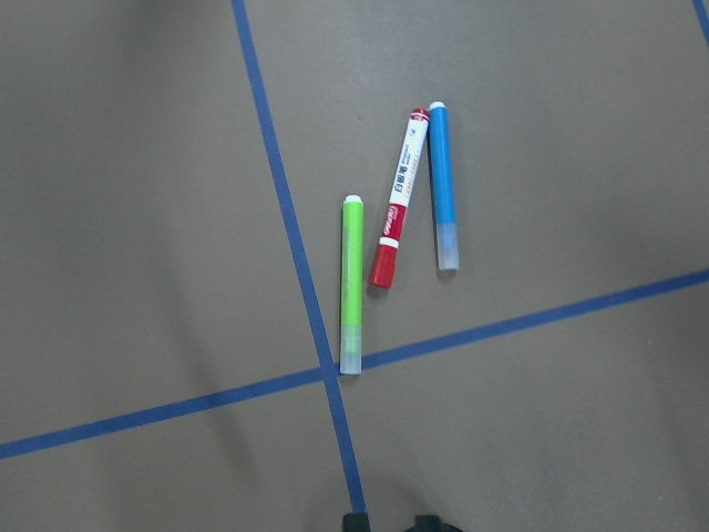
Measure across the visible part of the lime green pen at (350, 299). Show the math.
Actual size ≈ 13.4 cm
Edges: (350, 374), (352, 195)
Size in pixels = √((352 - 350)² + (374 - 195)²) = 179 px
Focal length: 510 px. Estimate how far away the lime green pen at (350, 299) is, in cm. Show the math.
Depth = focal length × actual size / size in pixels = 510 × 13.4 / 179 = 38.2 cm
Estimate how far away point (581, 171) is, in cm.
42.4
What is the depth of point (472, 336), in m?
0.40
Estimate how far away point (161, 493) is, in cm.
36.2
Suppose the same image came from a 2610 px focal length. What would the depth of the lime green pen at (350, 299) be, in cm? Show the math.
Depth = focal length × actual size / size in pixels = 2610 × 13.4 / 179 = 195.4 cm
